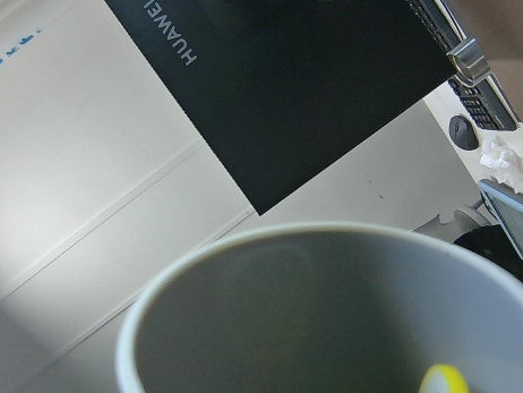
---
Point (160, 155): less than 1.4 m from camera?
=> no
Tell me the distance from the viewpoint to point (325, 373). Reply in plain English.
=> That's 0.15 m.
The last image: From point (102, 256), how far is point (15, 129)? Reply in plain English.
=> 0.74 m or so.
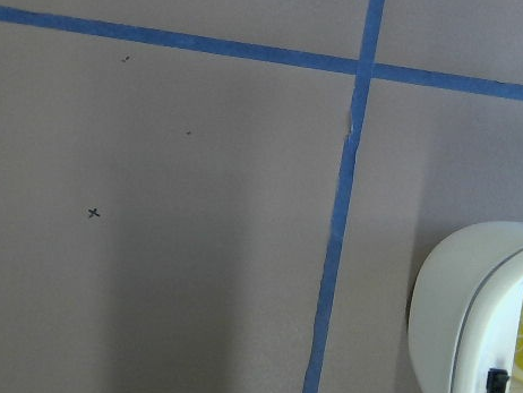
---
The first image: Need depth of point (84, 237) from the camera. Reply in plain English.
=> I'd say 2.66 m.
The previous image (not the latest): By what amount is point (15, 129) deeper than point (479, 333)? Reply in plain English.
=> Estimated 2.38 m.
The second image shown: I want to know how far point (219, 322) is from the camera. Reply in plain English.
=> 0.36 m from the camera.
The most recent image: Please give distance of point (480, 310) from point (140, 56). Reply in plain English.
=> The distance is about 0.26 m.
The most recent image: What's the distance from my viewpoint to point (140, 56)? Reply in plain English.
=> 0.36 m from the camera.
